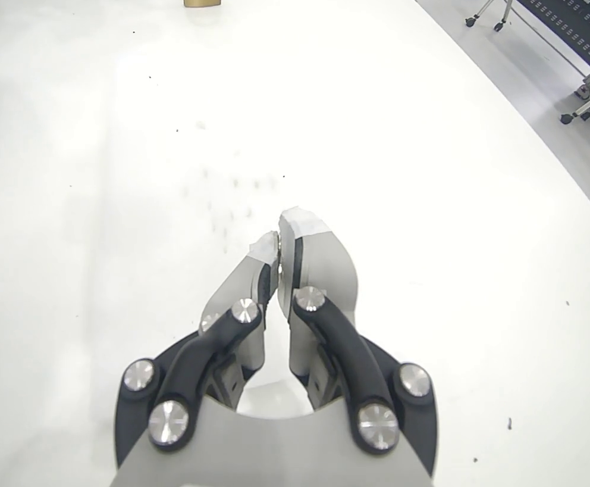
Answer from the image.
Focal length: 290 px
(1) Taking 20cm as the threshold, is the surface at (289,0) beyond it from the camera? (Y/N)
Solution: Y
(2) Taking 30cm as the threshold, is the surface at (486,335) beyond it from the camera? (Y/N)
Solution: N
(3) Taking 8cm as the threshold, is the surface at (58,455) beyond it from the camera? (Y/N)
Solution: Y
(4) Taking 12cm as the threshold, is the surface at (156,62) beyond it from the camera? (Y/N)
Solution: Y
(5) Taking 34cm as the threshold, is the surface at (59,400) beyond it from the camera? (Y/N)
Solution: N
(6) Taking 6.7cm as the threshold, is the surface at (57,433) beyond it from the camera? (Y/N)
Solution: Y
